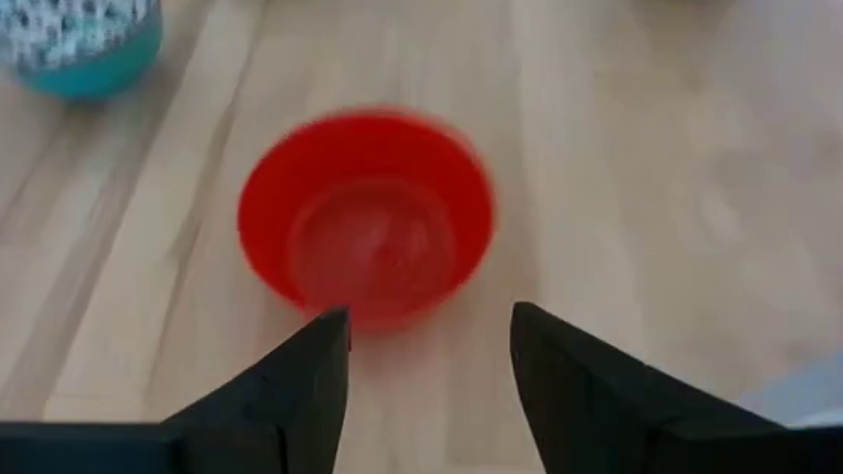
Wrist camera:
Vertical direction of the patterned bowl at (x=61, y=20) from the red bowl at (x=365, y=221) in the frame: up
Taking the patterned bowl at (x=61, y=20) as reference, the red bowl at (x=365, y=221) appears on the right side in the photo.
